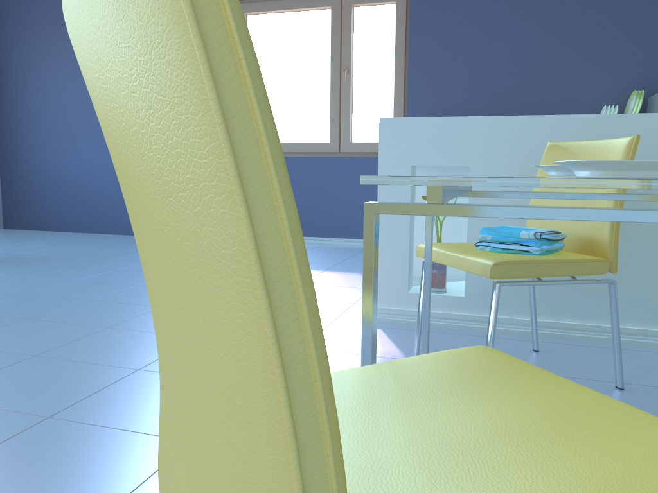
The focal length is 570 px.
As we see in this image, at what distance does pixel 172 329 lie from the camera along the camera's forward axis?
31cm

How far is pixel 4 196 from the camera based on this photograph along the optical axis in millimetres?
5553

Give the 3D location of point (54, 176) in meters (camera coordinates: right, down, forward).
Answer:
(-2.57, -0.66, 5.34)

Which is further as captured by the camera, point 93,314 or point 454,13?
point 454,13

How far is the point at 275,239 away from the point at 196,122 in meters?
0.05

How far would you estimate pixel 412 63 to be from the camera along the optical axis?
425 centimetres

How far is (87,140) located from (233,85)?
18.1 ft

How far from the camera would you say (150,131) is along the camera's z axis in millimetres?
236

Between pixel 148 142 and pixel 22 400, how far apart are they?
58.6 inches

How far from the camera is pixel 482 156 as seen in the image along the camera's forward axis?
6.83 ft

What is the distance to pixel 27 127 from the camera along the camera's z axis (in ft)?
17.6

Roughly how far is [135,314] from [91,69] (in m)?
2.20

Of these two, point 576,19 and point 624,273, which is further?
point 576,19

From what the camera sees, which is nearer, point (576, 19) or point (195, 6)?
point (195, 6)

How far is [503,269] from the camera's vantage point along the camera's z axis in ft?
4.56

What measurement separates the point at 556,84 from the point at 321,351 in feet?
13.9

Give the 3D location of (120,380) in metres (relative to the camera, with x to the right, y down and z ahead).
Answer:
(-0.59, 0.38, 1.61)

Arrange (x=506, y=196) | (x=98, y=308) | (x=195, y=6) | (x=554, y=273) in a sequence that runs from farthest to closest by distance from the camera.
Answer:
(x=98, y=308) > (x=554, y=273) > (x=506, y=196) > (x=195, y=6)

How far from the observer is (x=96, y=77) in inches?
11.6

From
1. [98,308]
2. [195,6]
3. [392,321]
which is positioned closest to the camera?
[195,6]

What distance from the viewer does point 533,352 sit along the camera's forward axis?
1.91 metres

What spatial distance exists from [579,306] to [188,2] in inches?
83.0

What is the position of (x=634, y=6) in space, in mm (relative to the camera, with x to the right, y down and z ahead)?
(2026, -1592, 3779)
